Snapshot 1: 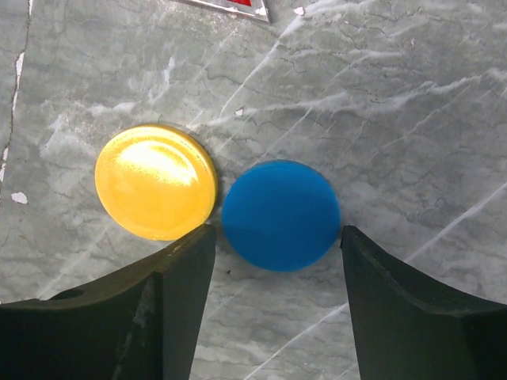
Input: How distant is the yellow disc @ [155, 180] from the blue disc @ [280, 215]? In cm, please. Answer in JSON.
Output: {"result_cm": 5.3}
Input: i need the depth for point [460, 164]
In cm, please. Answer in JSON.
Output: {"result_cm": 13.3}
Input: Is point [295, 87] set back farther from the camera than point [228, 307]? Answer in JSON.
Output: {"result": false}
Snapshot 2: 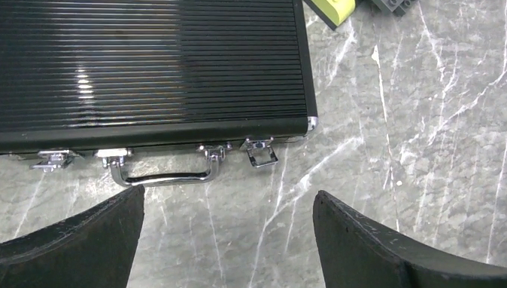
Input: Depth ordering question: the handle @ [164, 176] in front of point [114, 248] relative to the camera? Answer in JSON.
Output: {"result": false}
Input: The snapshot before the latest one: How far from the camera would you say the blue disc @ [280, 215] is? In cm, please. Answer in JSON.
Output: {"result_cm": 14.4}
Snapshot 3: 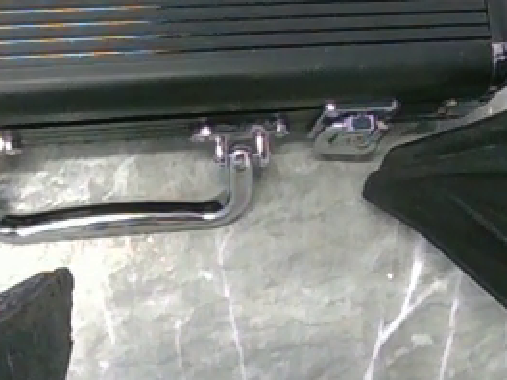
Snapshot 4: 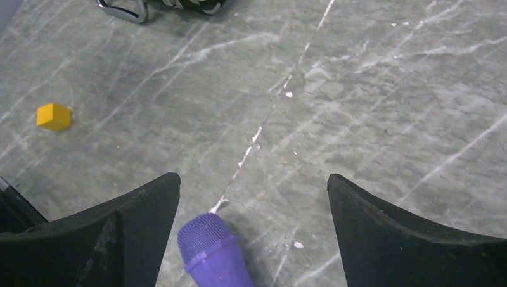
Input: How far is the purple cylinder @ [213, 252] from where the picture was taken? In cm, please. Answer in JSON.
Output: {"result_cm": 21.1}
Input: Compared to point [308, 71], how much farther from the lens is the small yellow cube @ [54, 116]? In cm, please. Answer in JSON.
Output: {"result_cm": 6.8}
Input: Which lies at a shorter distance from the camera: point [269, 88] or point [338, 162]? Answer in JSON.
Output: {"result": "point [338, 162]"}
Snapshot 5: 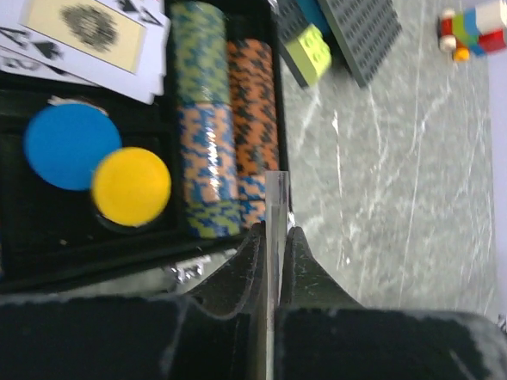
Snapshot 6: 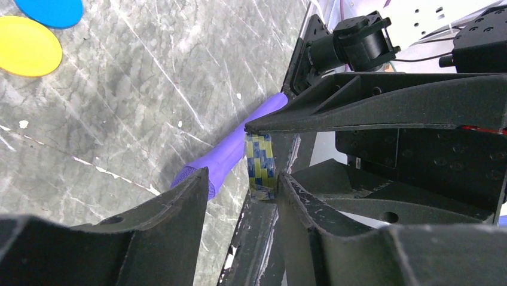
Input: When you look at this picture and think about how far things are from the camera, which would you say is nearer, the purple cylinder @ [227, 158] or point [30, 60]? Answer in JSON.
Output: {"result": "point [30, 60]"}
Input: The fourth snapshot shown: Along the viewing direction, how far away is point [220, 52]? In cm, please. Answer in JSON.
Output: {"result_cm": 31.8}
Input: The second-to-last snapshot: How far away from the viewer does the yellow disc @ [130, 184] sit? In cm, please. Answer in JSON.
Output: {"result_cm": 24.4}
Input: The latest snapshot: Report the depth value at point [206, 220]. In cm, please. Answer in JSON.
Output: {"result_cm": 32.3}
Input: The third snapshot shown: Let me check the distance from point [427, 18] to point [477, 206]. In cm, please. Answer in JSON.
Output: {"result_cm": 6.9}
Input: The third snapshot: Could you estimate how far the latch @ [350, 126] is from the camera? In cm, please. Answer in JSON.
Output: {"result_cm": 29.9}
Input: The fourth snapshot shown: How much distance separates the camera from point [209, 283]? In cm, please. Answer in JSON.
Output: {"result_cm": 20.8}
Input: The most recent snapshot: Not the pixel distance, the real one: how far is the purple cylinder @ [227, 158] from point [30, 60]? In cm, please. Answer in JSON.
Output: {"result_cm": 20.2}
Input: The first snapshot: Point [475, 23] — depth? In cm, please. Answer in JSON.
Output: {"result_cm": 11.6}
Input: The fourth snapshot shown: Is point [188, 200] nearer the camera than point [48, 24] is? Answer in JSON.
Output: {"result": true}
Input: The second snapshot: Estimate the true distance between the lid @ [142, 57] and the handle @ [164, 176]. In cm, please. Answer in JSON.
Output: {"result_cm": 11.7}
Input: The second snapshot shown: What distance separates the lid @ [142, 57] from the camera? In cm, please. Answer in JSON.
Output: {"result_cm": 28.7}
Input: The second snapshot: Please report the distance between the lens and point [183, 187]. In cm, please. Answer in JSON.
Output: {"result_cm": 33.9}
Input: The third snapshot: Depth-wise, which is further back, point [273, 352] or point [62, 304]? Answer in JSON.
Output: {"result": "point [273, 352]"}
